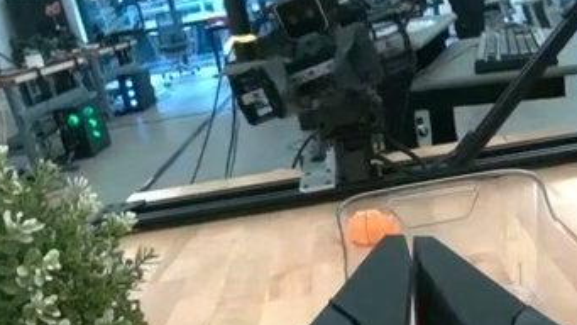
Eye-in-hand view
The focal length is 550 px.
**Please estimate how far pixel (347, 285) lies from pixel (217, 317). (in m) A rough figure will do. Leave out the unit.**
0.47

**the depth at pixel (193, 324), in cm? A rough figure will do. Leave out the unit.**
53

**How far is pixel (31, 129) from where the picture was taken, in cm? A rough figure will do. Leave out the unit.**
458

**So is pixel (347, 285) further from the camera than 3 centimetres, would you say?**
yes

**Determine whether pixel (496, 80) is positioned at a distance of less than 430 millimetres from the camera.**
no

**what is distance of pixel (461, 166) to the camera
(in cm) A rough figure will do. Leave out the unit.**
73

